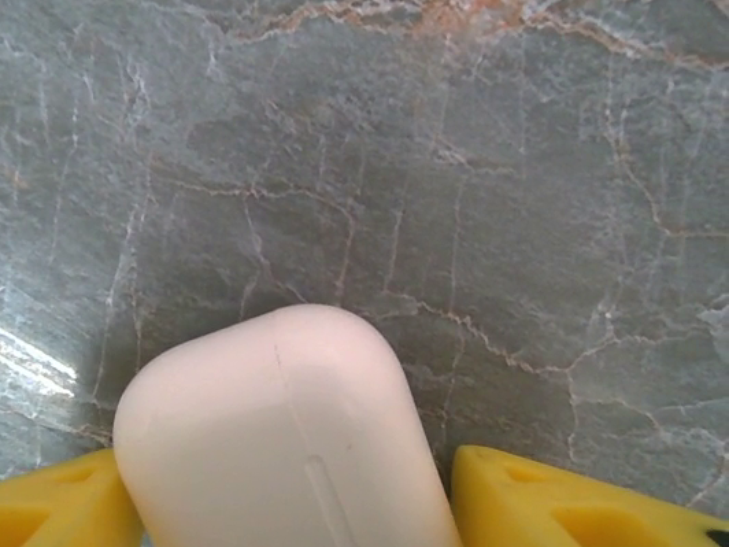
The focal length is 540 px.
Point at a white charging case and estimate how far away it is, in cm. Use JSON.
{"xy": [280, 473], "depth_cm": 7.1}
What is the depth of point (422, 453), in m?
0.076
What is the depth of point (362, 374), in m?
0.071
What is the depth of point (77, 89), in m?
0.082
